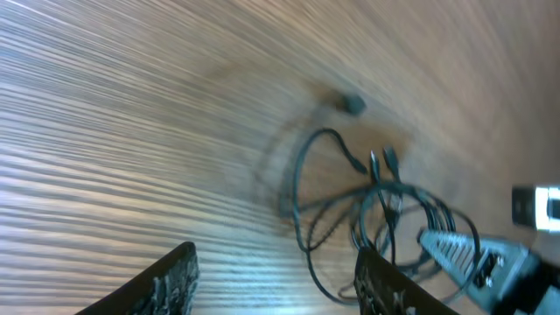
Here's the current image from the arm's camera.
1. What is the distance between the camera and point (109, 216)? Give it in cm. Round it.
approx. 17 cm
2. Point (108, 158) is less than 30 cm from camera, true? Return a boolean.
true
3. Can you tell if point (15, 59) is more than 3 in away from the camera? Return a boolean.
true
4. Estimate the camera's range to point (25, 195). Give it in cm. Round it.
approx. 14 cm
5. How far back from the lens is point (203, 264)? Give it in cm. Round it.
approx. 21 cm
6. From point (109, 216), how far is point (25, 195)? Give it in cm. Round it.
approx. 4 cm
